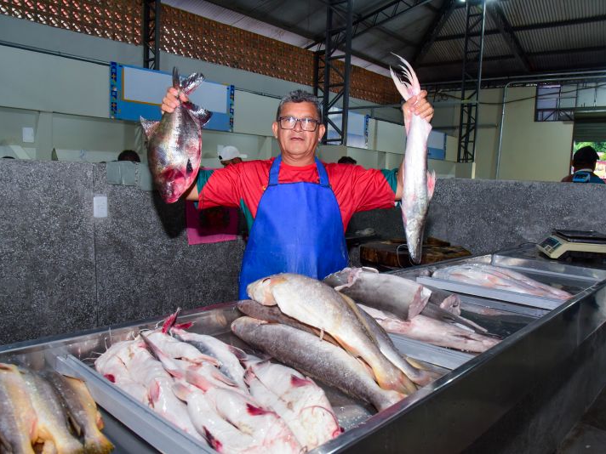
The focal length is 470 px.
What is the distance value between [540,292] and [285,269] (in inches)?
49.2

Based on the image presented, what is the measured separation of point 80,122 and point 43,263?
574 centimetres

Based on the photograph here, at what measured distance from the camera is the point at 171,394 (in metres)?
1.10

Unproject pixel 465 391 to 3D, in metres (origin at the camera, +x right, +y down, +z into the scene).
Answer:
(0.43, 0.43, 1.23)

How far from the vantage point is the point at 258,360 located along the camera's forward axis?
135cm

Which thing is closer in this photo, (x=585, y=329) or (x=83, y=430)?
(x=83, y=430)

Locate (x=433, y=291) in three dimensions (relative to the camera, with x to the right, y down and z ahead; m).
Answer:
(0.56, 0.28, 2.02)

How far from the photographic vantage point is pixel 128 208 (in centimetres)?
305

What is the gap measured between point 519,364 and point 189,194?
5.57ft

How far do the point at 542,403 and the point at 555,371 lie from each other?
0.20 m

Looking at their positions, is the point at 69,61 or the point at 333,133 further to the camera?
the point at 333,133

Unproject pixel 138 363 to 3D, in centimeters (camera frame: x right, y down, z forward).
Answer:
(-43, 36, 125)

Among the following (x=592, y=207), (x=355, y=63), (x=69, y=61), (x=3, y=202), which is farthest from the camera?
(x=355, y=63)

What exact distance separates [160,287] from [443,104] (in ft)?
33.4

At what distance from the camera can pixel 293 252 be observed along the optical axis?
8.05ft

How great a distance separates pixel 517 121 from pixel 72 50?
15.5 m

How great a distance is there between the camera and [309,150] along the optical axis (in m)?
2.48

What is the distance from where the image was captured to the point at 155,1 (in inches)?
380

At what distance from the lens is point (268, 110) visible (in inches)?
399

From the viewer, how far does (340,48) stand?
13818 millimetres

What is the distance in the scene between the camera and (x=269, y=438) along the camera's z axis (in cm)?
96

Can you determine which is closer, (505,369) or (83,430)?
(83,430)

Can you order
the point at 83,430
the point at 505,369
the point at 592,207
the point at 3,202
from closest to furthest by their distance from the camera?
the point at 83,430, the point at 505,369, the point at 3,202, the point at 592,207
